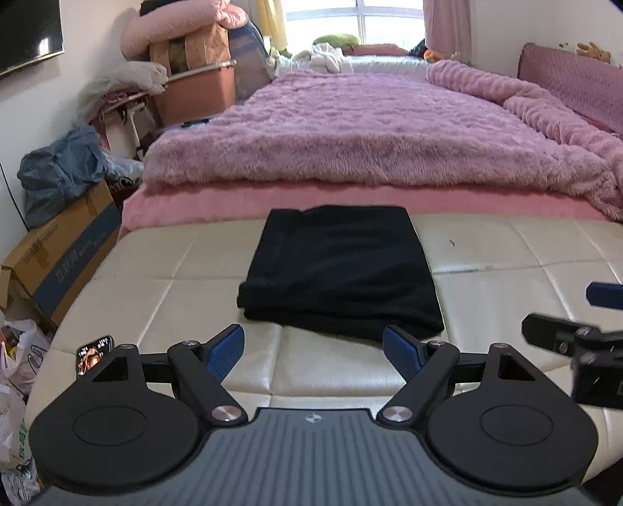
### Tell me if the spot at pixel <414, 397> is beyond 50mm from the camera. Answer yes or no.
yes

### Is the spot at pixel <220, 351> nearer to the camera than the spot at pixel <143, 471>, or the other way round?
the spot at pixel <143, 471>

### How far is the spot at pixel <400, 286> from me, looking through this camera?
341mm

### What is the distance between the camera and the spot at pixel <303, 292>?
344mm

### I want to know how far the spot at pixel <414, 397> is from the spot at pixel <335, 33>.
2794mm

